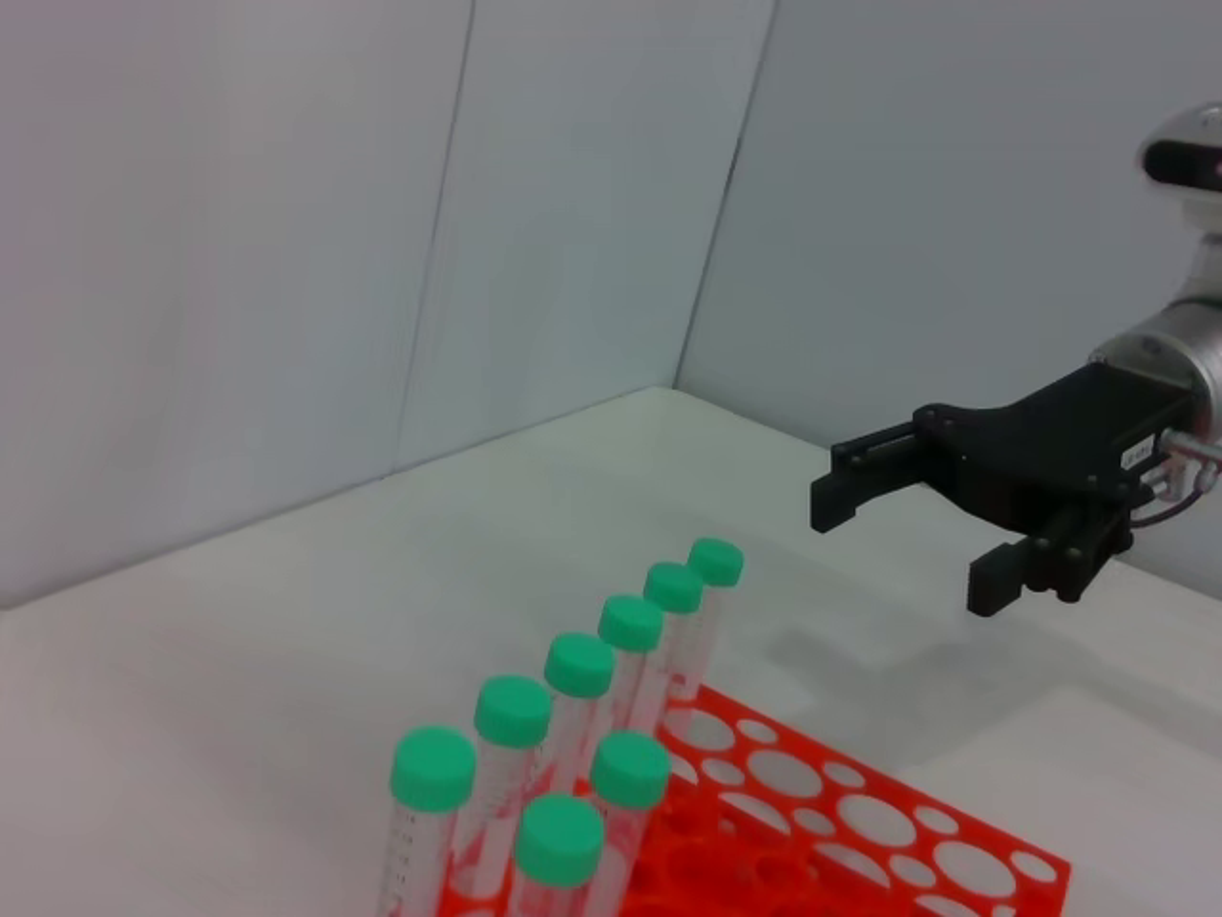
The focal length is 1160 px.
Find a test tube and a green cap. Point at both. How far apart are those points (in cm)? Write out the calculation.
Test tube: at (434, 755), depth ≈ 28.7 cm
Green cap: at (558, 849), depth ≈ 27.1 cm
Difference across the image ≈ 3.6 cm
Depth difference = 28.7 − 27.1 = 1.6 cm
Distance = √(difference across the image² + depth difference²) = √(3.6² + 1.6²) = 3.9 cm
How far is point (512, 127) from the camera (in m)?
0.690
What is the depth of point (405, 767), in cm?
28.4
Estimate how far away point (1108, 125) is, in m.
0.842
